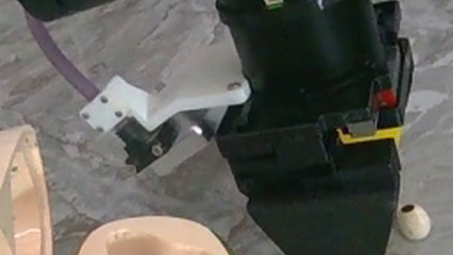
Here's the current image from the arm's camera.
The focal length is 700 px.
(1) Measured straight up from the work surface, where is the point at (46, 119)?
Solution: 0.0 cm
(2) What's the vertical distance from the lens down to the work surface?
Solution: 25.8 cm
